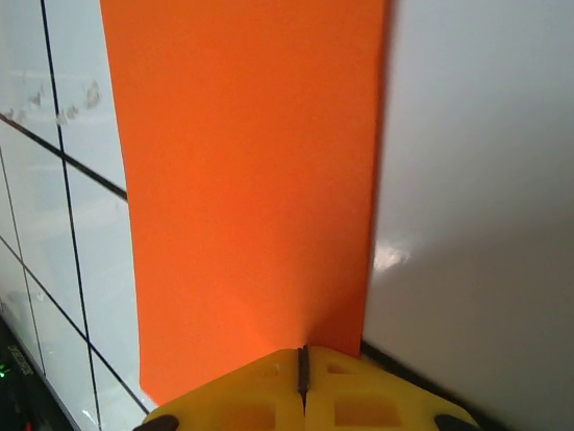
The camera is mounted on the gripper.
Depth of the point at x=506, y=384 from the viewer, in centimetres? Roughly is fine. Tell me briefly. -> Seen from the camera, the point at x=506, y=384 lies at a depth of 6 centimetres.
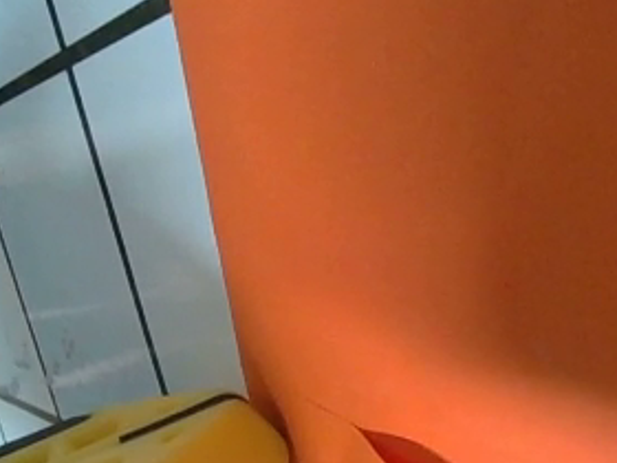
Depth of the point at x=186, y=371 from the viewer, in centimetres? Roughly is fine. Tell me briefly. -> Seen from the camera, the point at x=186, y=371 lies at a depth of 19 centimetres.
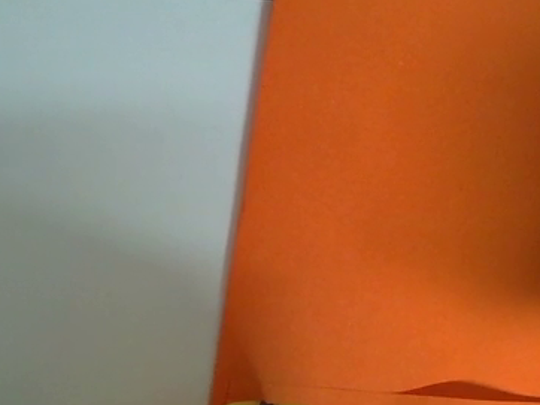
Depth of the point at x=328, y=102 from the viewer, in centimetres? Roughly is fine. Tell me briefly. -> Seen from the camera, the point at x=328, y=102 lies at a depth of 10 centimetres.
